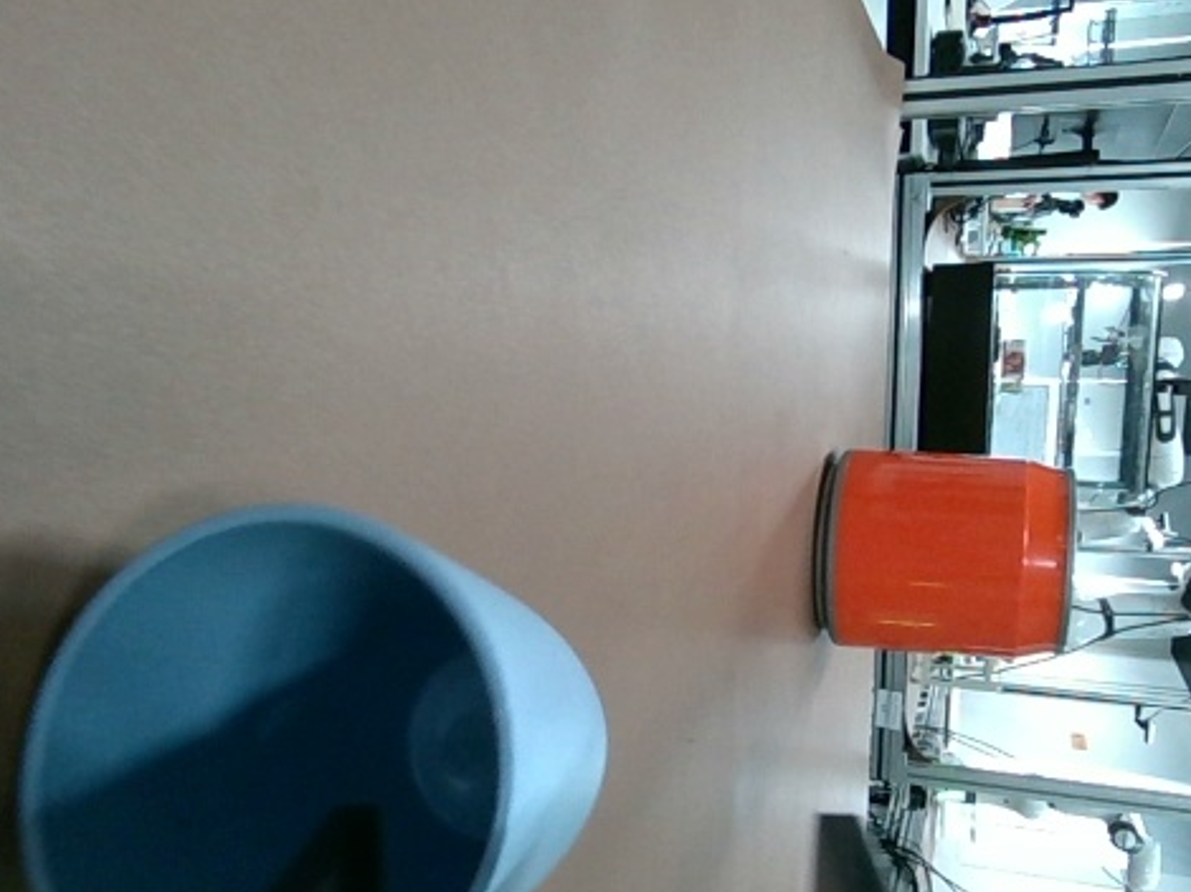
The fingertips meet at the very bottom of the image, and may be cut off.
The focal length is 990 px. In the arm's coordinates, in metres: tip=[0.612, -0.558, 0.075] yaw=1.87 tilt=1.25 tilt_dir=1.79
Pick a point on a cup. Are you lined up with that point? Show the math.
Cup: at (300, 748)
Where the gripper would land if lowered straight down: (524, 874)
Gap right in the image: about 0.012 m (measured parallel to the ground, though from here the point appears left of the landing spot)
Gap up in the image: about 0.012 m
Image right, in the arm's axes = (cos(yaw), sin(yaw)) = (cos(1.87), sin(1.87)) = (-0.295, 0.956)
Image up, in the arm's axes = (-sin(yaw), cos(yaw)) = (-0.956, -0.295)
Move = gap right * image right + gap up * image up = 0.012 * (-0.295, 0.956) + 0.012 * (-0.956, -0.295) = (-0.015, 0.008) m
New position = tip + move = (0.612, -0.558) + (-0.015, 0.008) = (0.597, -0.550) m
Distance to move = sqrt((-0.015)^2 + 0.008^2) = 0.017 m
Lined up (within 0.02 m)? 0.017 < 0.02, so yes
